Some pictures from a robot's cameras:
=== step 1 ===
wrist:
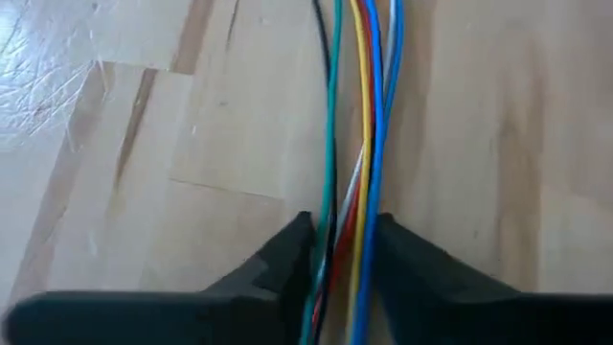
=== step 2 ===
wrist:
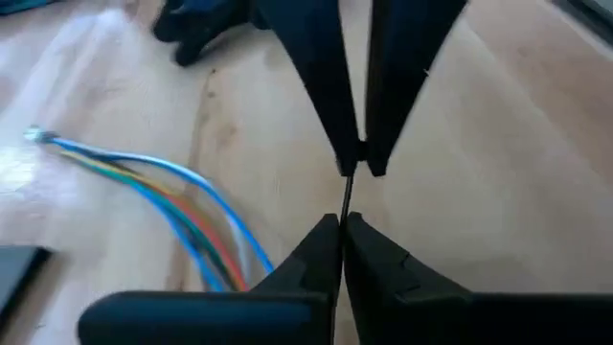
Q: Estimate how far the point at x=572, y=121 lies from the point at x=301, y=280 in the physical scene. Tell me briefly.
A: ~15.3 centimetres
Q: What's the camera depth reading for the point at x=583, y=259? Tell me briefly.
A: The depth is 10.7 centimetres.
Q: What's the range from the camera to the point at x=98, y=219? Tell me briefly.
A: 16.1 centimetres.
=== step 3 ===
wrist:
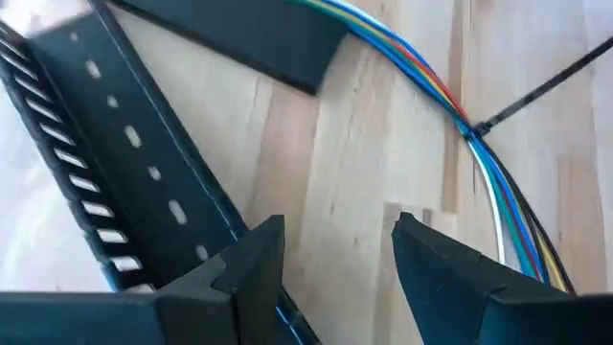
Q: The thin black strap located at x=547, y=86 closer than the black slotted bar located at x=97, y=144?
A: no
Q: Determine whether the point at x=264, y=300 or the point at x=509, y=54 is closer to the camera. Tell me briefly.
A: Looks like the point at x=264, y=300.
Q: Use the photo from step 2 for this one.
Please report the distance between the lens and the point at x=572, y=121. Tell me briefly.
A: Estimated at 14.1 centimetres.
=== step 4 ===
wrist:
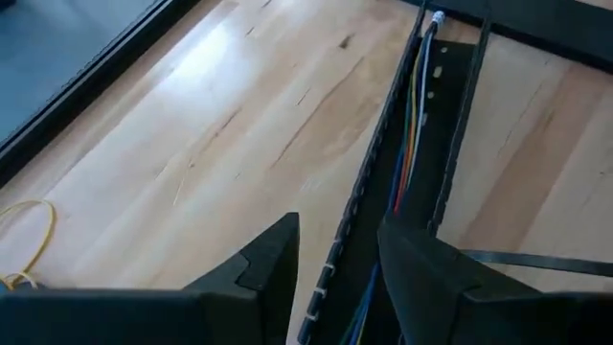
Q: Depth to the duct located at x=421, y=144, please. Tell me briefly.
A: The depth is 23.6 centimetres.
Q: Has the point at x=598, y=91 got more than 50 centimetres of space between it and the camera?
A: no
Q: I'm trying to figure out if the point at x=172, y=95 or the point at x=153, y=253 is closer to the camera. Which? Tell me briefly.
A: The point at x=153, y=253 is in front.
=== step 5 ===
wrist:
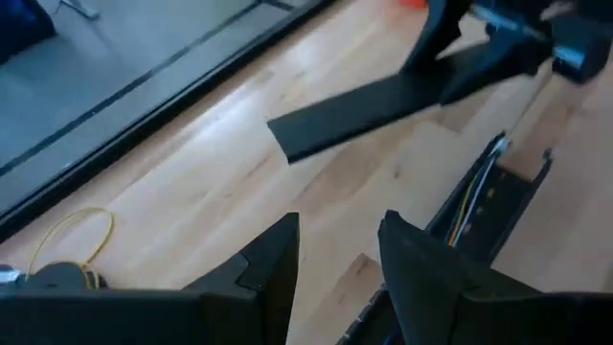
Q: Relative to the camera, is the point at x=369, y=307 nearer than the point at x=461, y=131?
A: yes
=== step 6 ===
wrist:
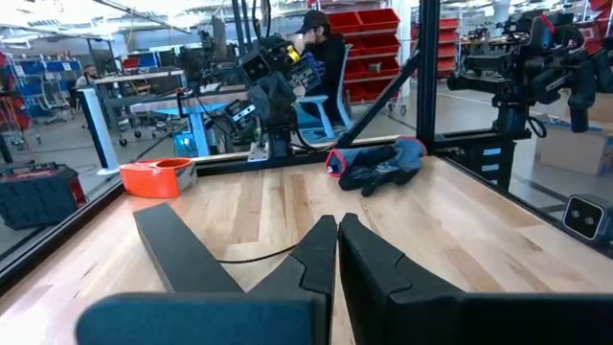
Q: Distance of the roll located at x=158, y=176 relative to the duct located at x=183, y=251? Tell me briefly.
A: 35.5 centimetres or so.
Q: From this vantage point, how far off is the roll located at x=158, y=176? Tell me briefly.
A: I'd say 65.2 centimetres.
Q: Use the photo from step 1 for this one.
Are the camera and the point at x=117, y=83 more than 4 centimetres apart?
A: yes
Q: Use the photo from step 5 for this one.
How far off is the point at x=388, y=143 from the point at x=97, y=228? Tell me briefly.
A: Just about 35.1 centimetres.
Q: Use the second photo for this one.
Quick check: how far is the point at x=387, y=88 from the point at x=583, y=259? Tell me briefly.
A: Around 9.8 centimetres, point to point.
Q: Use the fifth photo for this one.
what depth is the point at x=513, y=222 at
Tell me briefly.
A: Approximately 28.7 centimetres.
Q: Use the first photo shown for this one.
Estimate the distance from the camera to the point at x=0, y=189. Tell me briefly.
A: About 9.2 centimetres from the camera.
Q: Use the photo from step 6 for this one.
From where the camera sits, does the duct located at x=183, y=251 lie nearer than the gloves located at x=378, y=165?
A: yes
